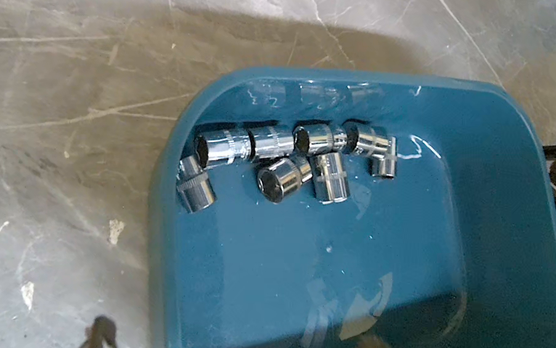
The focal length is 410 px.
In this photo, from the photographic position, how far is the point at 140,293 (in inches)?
7.80

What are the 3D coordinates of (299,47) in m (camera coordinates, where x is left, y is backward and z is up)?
(-0.013, -0.263, 0.077)

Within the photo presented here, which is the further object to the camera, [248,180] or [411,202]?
[411,202]

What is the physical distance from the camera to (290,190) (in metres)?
0.23

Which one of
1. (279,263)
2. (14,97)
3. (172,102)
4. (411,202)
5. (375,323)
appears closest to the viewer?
(14,97)

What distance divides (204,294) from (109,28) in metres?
0.14

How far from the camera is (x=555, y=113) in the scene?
0.42 metres

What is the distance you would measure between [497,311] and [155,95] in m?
0.25

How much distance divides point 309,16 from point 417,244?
6.31 inches

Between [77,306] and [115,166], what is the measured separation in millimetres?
61

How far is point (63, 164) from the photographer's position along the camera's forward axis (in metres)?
0.18

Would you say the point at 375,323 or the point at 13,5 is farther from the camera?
the point at 375,323

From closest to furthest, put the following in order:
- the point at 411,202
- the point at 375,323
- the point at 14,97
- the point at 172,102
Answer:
the point at 14,97 → the point at 172,102 → the point at 375,323 → the point at 411,202

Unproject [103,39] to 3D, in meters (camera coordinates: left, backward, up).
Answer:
(0.089, -0.195, 0.064)

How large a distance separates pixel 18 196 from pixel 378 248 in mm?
210

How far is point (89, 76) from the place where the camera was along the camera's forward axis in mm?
190

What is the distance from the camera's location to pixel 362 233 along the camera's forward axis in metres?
0.27

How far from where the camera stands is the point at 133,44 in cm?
20.3

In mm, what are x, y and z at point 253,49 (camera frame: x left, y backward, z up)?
(16, -244, 71)

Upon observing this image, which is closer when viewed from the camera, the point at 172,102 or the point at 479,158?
the point at 172,102

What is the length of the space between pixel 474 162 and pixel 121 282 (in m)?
0.24

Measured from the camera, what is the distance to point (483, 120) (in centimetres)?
27.9

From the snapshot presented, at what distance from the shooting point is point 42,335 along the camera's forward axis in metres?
0.17
